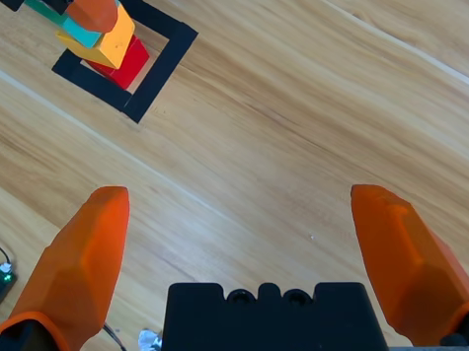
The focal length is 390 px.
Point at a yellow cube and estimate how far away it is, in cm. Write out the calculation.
Pixel: (110, 48)
Opposite edges: (76, 54), (133, 30)
Apparent size = sqrt((133 - 76)**2 + (54 - 30)**2) = 62 px
Physical size ~ 5.0 cm
Distance = focal length * physical size / apparent size = 390 * 5.0 / 62 = 31.5 cm
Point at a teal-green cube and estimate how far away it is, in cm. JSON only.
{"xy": [88, 38], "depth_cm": 26.1}
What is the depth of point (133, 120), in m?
0.357
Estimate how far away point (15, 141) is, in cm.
36.2
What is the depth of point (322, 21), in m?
0.352
